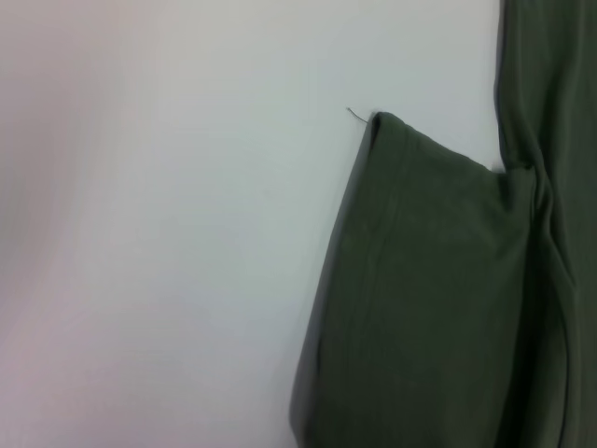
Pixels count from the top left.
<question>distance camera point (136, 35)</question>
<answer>18.6 centimetres.</answer>
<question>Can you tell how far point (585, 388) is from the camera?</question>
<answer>Depth: 27.5 centimetres.</answer>
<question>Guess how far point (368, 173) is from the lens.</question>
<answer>Roughly 23.3 centimetres.</answer>
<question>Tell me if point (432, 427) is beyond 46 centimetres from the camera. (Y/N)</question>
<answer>N.</answer>
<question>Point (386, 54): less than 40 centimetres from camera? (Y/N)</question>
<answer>Y.</answer>
